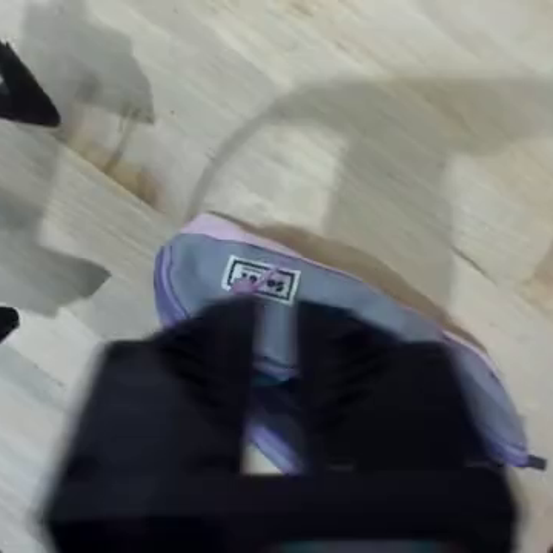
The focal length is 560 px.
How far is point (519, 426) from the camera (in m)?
0.29
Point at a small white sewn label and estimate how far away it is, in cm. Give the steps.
Pixel: (272, 281)
Endpoints: (224, 271), (297, 288)
Apparent size = sqrt((297 - 224)^2 + (288 - 271)^2) = 75 px
Real size ≈ 4.0 cm
Depth = focal length * real size / apparent size = 560 * 4.0 / 75 = 29.9 cm
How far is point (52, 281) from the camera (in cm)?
36.7
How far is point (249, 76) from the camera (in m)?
0.33
